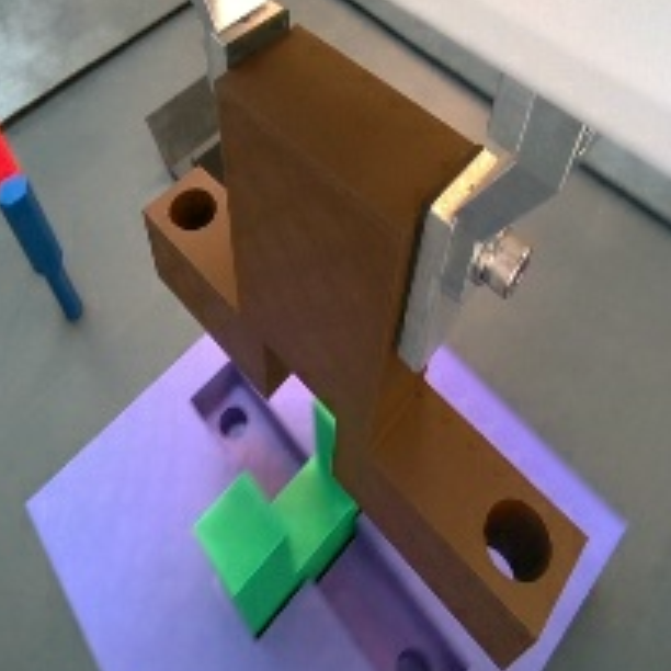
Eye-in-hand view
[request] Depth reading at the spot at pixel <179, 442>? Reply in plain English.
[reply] Estimated at 29 cm.
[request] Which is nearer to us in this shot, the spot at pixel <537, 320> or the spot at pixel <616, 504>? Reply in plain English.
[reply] The spot at pixel <616, 504>, by the look of it.
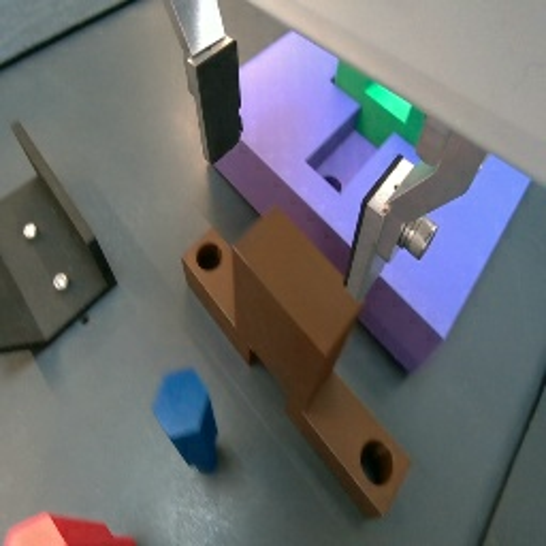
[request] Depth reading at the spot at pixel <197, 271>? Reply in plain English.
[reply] Estimated at 24 cm.
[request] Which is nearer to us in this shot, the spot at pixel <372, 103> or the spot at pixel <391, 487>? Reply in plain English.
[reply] The spot at pixel <391, 487>, by the look of it.
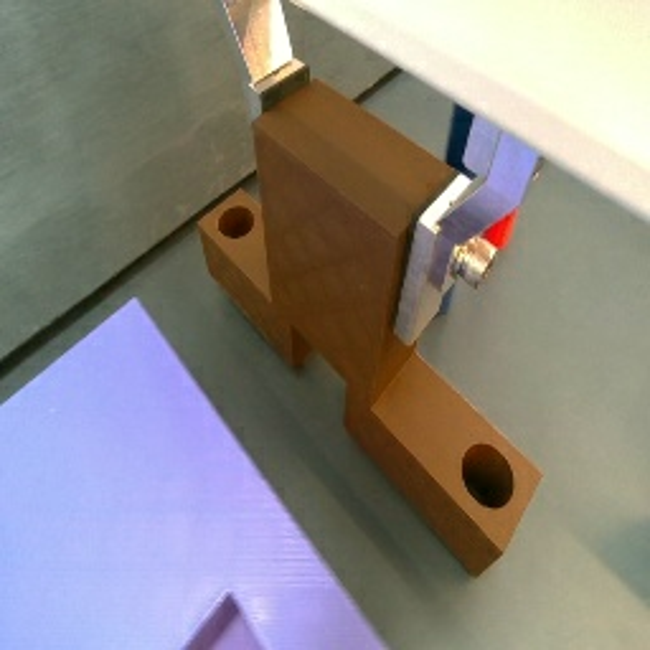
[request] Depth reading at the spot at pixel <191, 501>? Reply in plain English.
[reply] Estimated at 13 cm.
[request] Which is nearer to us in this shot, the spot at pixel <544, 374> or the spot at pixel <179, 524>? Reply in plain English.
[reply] The spot at pixel <179, 524>, by the look of it.
